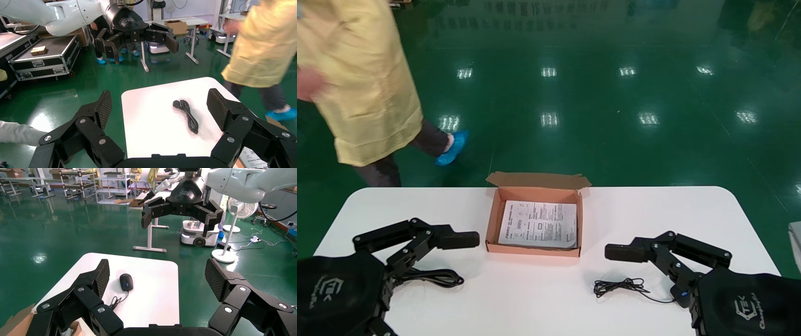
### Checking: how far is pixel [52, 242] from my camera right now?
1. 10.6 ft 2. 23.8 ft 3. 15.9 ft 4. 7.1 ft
4

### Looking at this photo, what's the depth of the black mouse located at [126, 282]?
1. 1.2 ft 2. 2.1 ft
2

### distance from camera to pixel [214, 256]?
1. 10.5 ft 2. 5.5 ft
2

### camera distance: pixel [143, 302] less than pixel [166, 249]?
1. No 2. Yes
2

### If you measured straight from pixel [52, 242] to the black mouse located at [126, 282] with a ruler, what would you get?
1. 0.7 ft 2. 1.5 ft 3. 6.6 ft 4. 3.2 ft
3

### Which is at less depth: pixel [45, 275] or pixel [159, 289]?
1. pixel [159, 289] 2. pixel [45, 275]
1

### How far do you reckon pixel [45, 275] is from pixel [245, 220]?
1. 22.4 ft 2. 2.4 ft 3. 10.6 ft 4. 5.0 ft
3

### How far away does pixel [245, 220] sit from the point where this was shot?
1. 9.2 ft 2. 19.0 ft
1

